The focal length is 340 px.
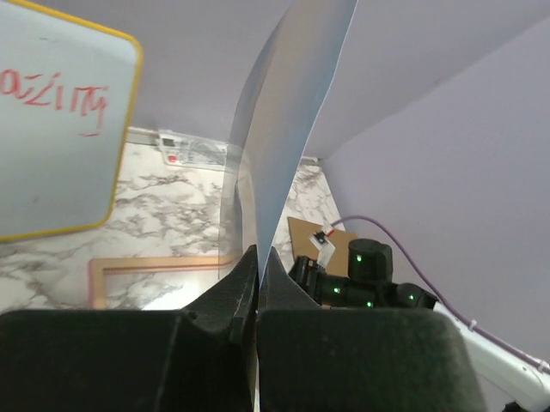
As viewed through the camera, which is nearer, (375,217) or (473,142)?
(473,142)

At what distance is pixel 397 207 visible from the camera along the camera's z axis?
97.2 centimetres

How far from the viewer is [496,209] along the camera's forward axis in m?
0.805

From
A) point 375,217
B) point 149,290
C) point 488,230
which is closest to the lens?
point 149,290

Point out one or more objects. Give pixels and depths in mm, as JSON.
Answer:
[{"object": "whiteboard", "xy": [51, 129], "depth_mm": 398}]

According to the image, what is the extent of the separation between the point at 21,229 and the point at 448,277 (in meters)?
0.915

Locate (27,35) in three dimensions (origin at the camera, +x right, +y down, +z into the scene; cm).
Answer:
(-25.4, -17.7, 33.8)

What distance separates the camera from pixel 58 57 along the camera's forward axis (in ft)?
1.200

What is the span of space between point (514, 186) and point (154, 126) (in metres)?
0.817

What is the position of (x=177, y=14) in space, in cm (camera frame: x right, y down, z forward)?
(-13.6, -26.6, 45.2)

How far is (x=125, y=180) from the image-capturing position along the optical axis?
597mm

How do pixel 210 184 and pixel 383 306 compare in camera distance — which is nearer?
pixel 383 306

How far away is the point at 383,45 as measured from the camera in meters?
0.650

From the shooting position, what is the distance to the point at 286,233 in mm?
850

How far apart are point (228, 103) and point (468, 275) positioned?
0.719 m

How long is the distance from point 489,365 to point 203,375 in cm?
57.8

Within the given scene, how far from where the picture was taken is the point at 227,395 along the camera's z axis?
0.061m

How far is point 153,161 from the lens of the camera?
2.155 ft
